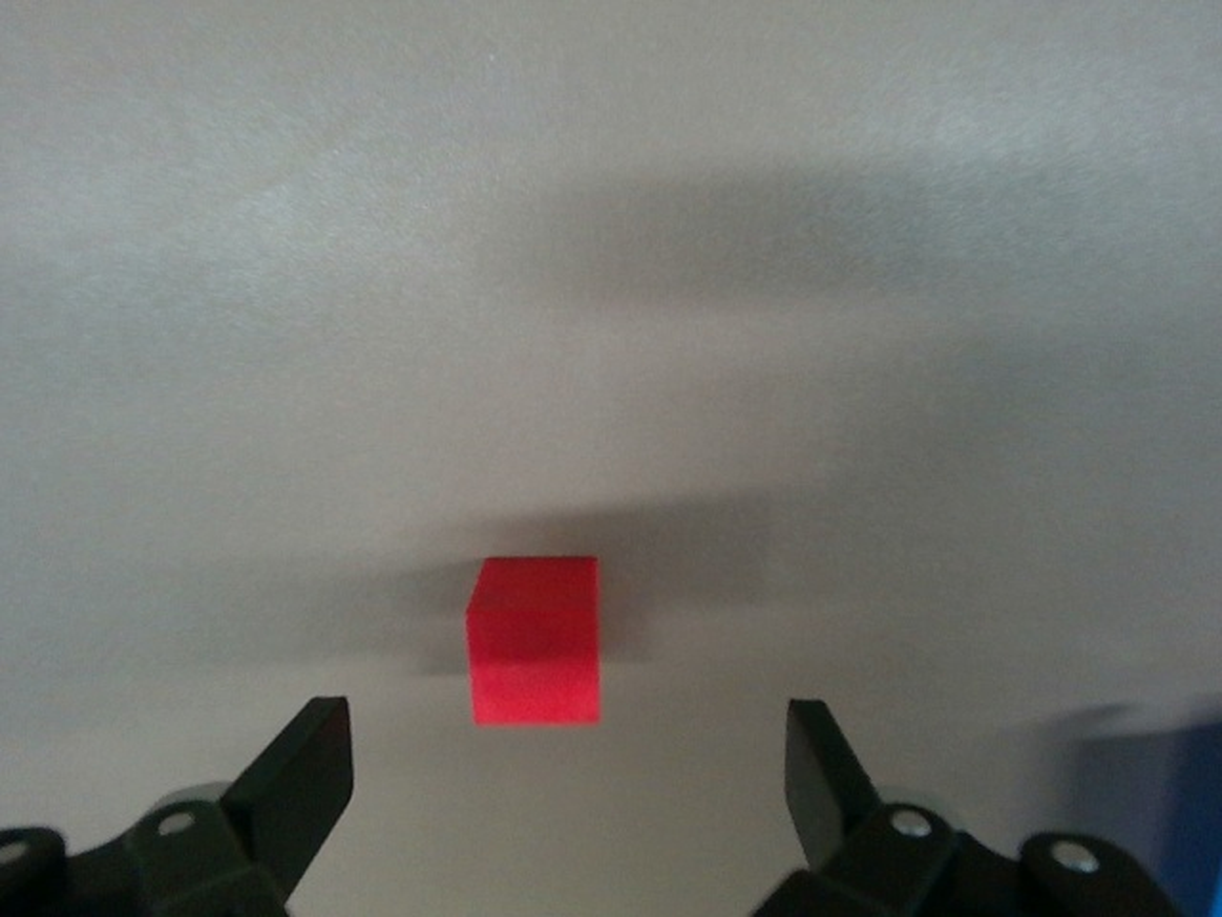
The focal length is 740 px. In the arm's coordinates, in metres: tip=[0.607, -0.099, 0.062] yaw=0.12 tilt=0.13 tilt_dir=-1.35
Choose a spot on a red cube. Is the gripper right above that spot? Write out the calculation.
Red cube: at (535, 642)
Where the gripper would land: (575, 686)
Offset right in the image ≈ -0.010 m
Offset up in the image ≈ 0.012 m
Image right, in the arm's axes = (cos(yaw), sin(yaw)) = (cos(0.12), sin(0.12)) = (0.993, 0.120)
Image up, in the arm's axes = (-sin(yaw), cos(yaw)) = (-0.120, 0.993)
Move = offset right · image right + offset up · image up = -0.010 · (0.993, 0.120) + 0.012 · (-0.120, 0.993) = (-0.011, 0.011) m
New position = tip + move = (0.607, -0.099) + (-0.011, 0.011) = (0.596, -0.088) m
Distance to move = √((-0.011)² + 0.011²) = 0.016 m
Lined up (within 0.02 m)? 0.016 < 0.02, so yes
